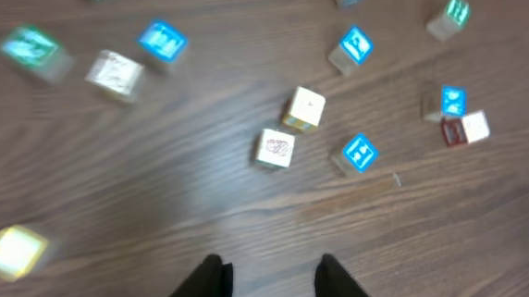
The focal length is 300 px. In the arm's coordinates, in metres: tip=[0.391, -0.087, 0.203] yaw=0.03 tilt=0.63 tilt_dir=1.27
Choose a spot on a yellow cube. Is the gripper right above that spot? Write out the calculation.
Yellow cube: at (10, 252)
Where the gripper would land: (213, 226)
Error right in the picture: about -0.154 m
Error up in the picture: about -0.016 m
Picture right, in the arm's axes = (cos(yaw), sin(yaw)) = (cos(0.03), sin(0.03)) = (1.000, 0.030)
Picture up, in the arm's axes = (-sin(yaw), cos(yaw)) = (-0.030, 1.000)
Move = error right * picture right + error up * picture up = -0.154 * (1.000, 0.030) + (-0.016) * (-0.030, 1.000) = (-0.154, -0.021) m
Target = tip + move = (0.391, -0.087) + (-0.154, -0.021) = (0.237, -0.108) m
Distance to move = sqrt((-0.154)^2 + (-0.021)^2) = 0.155 m
Lined up (within 0.02 m)? 0.155 >= 0.02, so no
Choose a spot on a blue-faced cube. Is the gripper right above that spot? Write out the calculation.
Blue-faced cube: at (359, 152)
Where the gripper would land: (213, 226)
Error right in the picture: about 0.139 m
Error up in the picture: about 0.074 m
Picture right, in the arm's axes = (cos(yaw), sin(yaw)) = (cos(0.03), sin(0.03)) = (1.000, 0.030)
Picture up, in the arm's axes = (-sin(yaw), cos(yaw)) = (-0.030, 1.000)
Move = error right * picture right + error up * picture up = 0.139 * (1.000, 0.030) + 0.074 * (-0.030, 1.000) = (0.137, 0.078) m
Target = tip + move = (0.391, -0.087) + (0.137, 0.078) = (0.528, -0.009) m
Distance to move = sqrt(0.137^2 + 0.078^2) = 0.158 m
Lined up (within 0.02 m)? 0.158 >= 0.02, so no
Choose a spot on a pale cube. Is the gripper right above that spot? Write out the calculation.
Pale cube: at (276, 148)
Where the gripper would land: (213, 226)
Error right in the picture: about 0.053 m
Error up in the picture: about 0.073 m
Picture right, in the arm's axes = (cos(yaw), sin(yaw)) = (cos(0.03), sin(0.03)) = (1.000, 0.030)
Picture up, in the arm's axes = (-sin(yaw), cos(yaw)) = (-0.030, 1.000)
Move = error right * picture right + error up * picture up = 0.053 * (1.000, 0.030) + 0.073 * (-0.030, 1.000) = (0.051, 0.075) m
Target = tip + move = (0.391, -0.087) + (0.051, 0.075) = (0.442, -0.012) m
Distance to move = sqrt(0.051^2 + 0.075^2) = 0.091 m
Lined up (within 0.02 m)? 0.091 >= 0.02, so no
